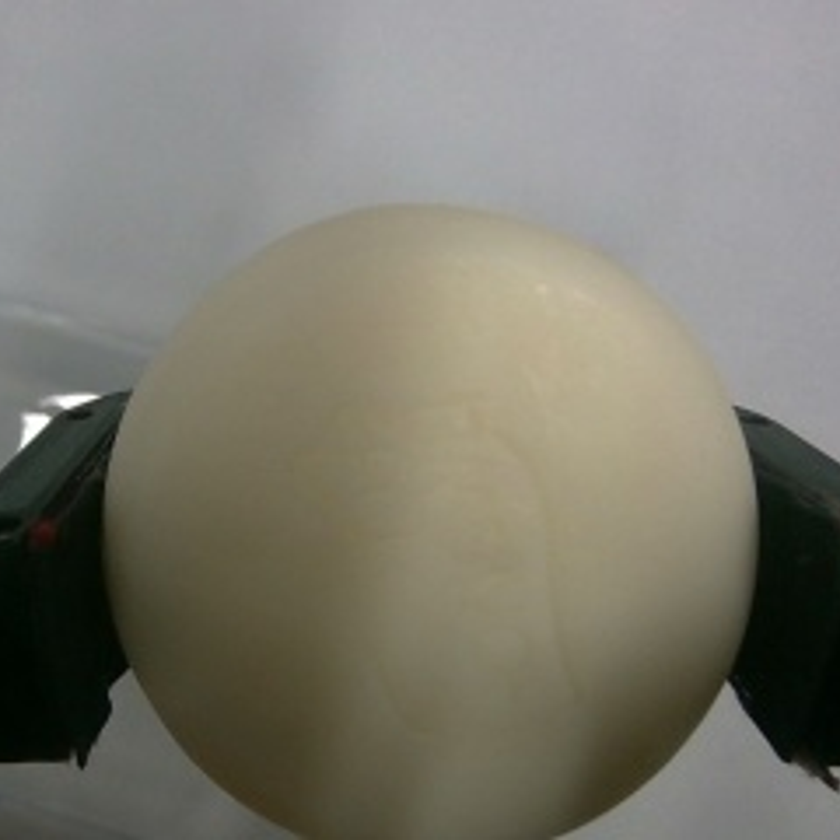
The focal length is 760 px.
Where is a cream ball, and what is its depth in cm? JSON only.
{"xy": [432, 512], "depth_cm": 6.7}
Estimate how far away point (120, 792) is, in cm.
14.8
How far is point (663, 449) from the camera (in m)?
0.070
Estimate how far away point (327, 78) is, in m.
0.136
